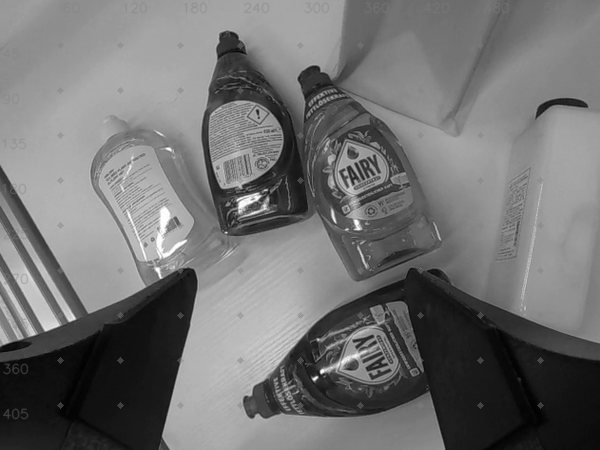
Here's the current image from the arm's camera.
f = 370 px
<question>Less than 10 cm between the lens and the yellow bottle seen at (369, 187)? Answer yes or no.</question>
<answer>no</answer>
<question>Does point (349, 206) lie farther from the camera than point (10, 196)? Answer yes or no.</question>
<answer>no</answer>
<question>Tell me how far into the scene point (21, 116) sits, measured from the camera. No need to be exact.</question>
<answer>45 cm</answer>
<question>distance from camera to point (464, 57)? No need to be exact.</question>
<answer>28 cm</answer>
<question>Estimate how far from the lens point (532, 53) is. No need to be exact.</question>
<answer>35 cm</answer>
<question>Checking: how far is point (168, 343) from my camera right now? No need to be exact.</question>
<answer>12 cm</answer>
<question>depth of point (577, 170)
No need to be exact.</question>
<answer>26 cm</answer>
